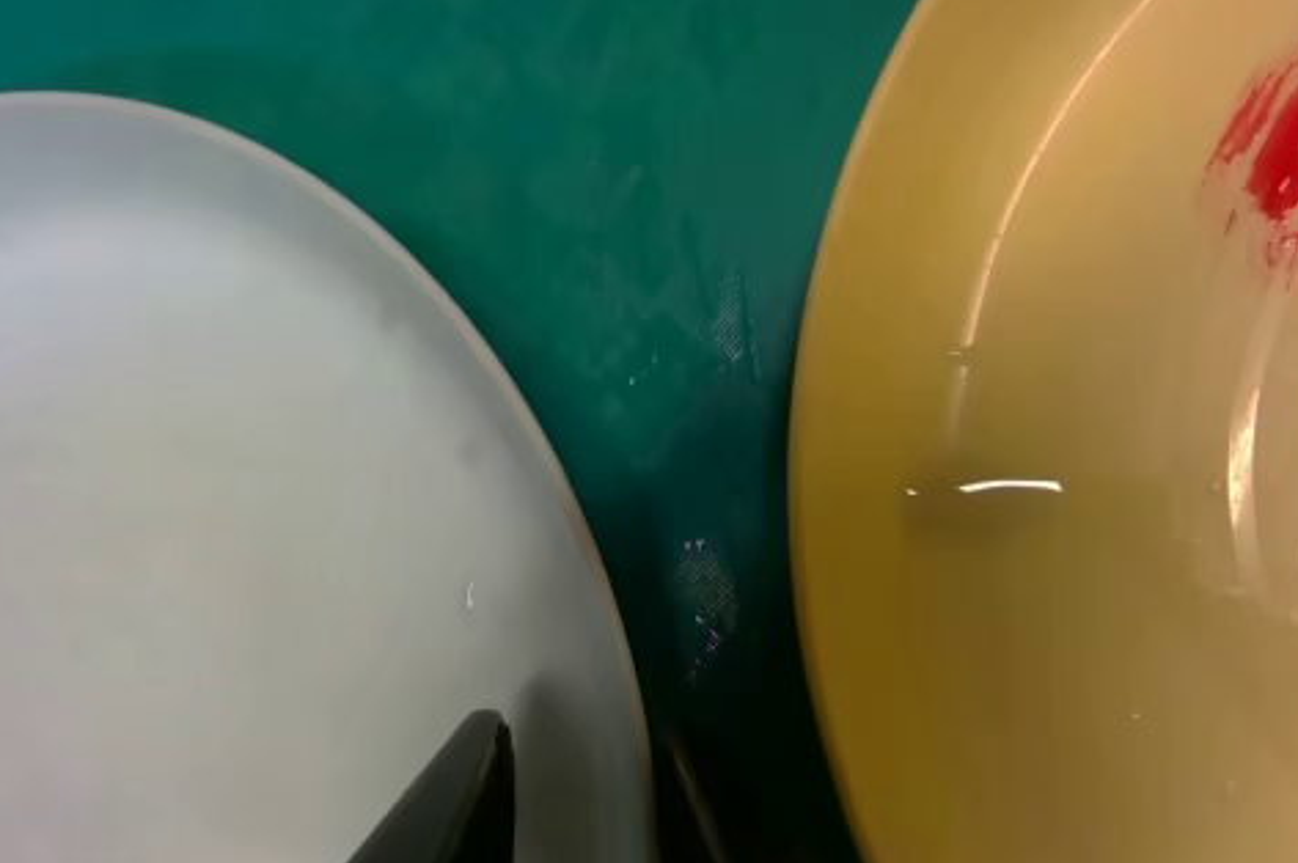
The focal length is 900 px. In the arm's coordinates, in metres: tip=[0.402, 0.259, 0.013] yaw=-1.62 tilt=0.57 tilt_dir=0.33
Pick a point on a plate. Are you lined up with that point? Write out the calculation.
Plate: at (149, 545)
Where the gripper would land: (589, 749)
Offset right in the image ~ -0.061 m
Offset up in the image ~ 0.022 m
Image right, in the arm's axes = (cos(yaw), sin(yaw)) = (cos(-1.62), sin(-1.62)) = (-0.049, -0.999)
Image up, in the arm's axes = (-sin(yaw), cos(yaw)) = (0.999, -0.049)
Move = offset right * image right + offset up * image up = -0.061 * (-0.049, -0.999) + 0.022 * (0.999, -0.049) = (0.025, 0.060) m
Goal = tip + move = (0.402, 0.259) + (0.025, 0.060) = (0.427, 0.319) m
Distance to move = sqrt(0.025**2 + 0.060**2) = 0.065 m
Lined up (within 0.02 m)? 0.065 >= 0.02, so no
